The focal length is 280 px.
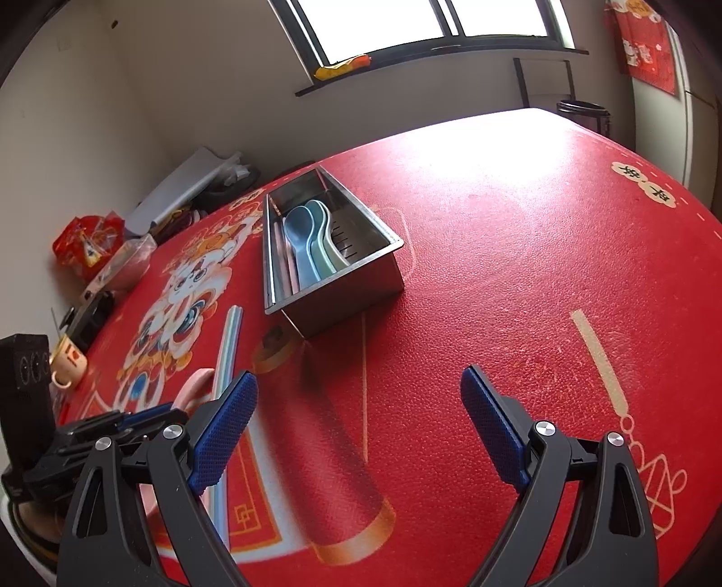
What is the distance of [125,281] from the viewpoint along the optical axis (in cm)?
51.4

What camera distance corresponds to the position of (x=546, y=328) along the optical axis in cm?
13.3

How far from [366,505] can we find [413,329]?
0.108 m

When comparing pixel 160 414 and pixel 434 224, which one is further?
pixel 434 224

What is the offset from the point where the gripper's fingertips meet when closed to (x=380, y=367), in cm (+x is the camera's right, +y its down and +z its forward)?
(1.3, 0.3, 3.3)

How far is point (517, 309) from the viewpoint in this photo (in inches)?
5.91

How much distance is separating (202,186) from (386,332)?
1.113 m

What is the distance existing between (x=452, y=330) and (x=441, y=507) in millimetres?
101

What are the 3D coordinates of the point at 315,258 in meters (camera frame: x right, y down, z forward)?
(-0.034, -0.034, 0.230)

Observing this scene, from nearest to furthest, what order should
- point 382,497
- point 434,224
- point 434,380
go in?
point 382,497
point 434,380
point 434,224

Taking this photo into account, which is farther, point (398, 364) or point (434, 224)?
point (434, 224)

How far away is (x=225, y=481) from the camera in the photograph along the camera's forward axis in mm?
137

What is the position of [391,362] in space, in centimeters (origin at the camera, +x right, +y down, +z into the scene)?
(2.1, 3.7, 16.2)

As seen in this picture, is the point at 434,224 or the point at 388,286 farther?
the point at 434,224

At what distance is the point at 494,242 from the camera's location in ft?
0.647

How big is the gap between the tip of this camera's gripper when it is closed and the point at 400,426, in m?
0.036

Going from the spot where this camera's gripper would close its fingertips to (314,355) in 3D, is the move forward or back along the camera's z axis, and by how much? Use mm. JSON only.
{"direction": "forward", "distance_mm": 58}

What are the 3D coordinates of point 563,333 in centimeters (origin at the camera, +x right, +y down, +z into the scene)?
(11.9, 1.9, 12.6)

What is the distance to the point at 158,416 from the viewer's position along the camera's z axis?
0.150m

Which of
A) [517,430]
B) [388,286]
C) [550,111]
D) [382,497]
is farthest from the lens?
[550,111]

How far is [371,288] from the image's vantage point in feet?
0.617

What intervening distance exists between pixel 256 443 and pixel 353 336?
97 millimetres

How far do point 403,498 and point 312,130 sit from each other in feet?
4.408

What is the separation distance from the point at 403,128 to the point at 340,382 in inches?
49.88

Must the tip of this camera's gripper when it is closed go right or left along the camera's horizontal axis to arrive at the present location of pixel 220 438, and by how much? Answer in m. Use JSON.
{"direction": "left", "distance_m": 0.047}

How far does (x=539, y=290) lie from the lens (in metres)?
0.152

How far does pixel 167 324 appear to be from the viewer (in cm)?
31.4
